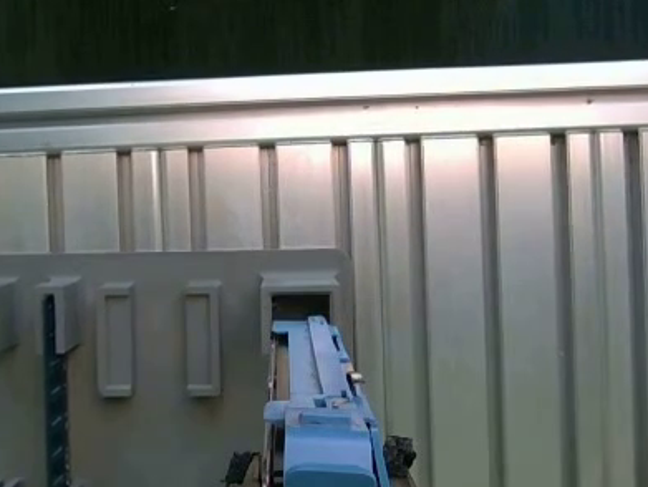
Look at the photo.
The estimated depth of the point at <204, 300> from the camera is 344 millimeters.
Along the camera's viewing axis, the point at <469, 421> is 371 millimeters out.
The point at <396, 2> has a depth from the camera of 1160 millimeters.
From the camera's viewpoint, the farther of the point at <355, 136> and the point at <45, 70> is the point at <45, 70>.
In camera coordinates, the point at <234, 426> has a depth of 355 millimeters.
The depth of the point at <443, 376> is 369 millimeters.
